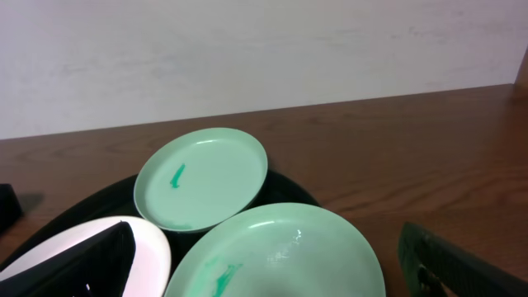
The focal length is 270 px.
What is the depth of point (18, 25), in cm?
51.2
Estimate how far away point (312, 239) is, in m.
0.28
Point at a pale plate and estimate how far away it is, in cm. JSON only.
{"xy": [202, 176], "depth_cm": 39.1}
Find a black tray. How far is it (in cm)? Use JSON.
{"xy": [110, 202], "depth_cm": 37.6}
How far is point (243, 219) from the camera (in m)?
0.30
